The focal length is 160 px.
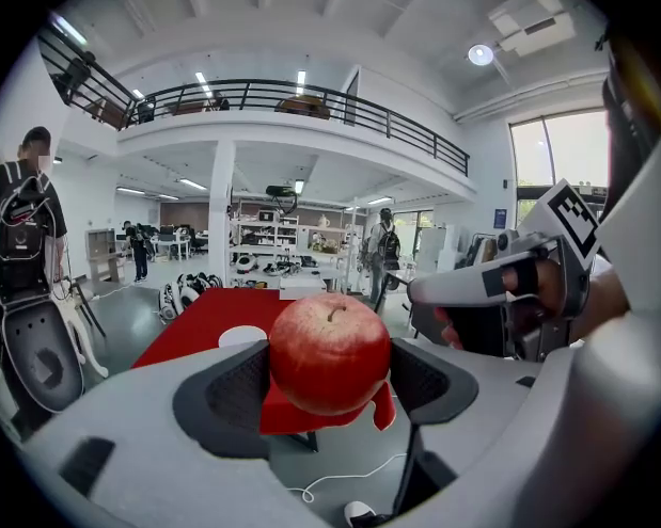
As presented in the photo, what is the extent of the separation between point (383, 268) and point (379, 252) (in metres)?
0.249

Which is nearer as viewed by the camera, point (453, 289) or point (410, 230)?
point (453, 289)

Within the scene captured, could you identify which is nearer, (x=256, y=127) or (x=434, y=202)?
(x=256, y=127)

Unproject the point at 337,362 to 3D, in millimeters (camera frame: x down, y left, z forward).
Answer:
(64, -5, 95)

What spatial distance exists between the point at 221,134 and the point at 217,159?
392 millimetres

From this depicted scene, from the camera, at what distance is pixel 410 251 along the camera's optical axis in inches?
226.45

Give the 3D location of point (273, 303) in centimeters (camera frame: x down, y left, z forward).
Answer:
(19.5, 27.8, 75.6)

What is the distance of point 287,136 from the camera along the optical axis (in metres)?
1.941

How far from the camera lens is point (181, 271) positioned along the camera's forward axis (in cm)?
337.8

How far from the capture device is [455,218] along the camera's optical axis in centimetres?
379.5

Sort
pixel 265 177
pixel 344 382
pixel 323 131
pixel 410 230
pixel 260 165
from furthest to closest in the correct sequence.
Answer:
pixel 410 230
pixel 265 177
pixel 260 165
pixel 323 131
pixel 344 382

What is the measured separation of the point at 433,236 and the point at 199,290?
17.462 ft

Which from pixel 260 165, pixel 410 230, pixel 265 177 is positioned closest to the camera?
pixel 260 165

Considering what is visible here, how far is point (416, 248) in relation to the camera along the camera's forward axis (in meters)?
5.496

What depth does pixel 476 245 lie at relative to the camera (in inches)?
116.77

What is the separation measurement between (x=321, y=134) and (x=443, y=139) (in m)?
3.170

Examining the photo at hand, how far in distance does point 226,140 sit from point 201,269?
142.15 inches

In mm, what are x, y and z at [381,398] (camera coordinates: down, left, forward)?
(395, -150, 382)

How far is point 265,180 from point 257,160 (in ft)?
4.885

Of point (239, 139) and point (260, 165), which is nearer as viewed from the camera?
point (239, 139)

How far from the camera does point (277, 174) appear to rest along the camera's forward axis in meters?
3.924

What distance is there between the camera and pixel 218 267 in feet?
6.989

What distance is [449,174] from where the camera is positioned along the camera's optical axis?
108.72 inches
